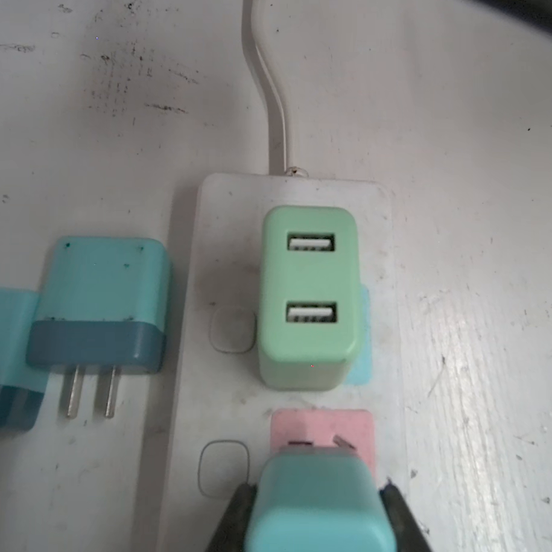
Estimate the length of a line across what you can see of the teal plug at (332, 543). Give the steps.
True size ≈ 2.5 cm
Opposite edges: (245, 543), (396, 544)
Size in pixels = √((396 − 245)² + (544 − 543)²) = 151 px
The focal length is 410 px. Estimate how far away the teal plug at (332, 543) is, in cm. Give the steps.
Depth = focal length × true size ÷ size in pixels = 410 × 2.5 ÷ 151 = 6.8 cm
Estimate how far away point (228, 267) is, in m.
0.139
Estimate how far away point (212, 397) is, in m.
0.124
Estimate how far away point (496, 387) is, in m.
0.175
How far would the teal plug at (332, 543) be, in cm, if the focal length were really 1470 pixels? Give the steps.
Depth = focal length × true size ÷ size in pixels = 1470 × 2.5 ÷ 151 = 24.3 cm
